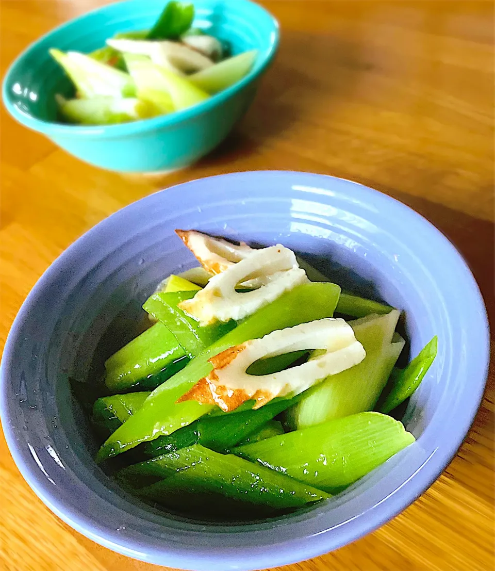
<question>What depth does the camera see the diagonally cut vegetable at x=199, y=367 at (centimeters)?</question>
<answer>approx. 22.7 centimetres</answer>
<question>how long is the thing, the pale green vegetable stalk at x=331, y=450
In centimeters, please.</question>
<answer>approx. 4.7 centimetres</answer>
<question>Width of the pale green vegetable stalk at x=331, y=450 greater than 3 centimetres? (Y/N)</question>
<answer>N</answer>
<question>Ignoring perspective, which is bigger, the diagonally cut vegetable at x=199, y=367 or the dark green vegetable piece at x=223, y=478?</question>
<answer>the diagonally cut vegetable</answer>
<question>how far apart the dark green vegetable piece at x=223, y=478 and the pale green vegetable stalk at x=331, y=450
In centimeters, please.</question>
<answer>approx. 3.1 centimetres</answer>
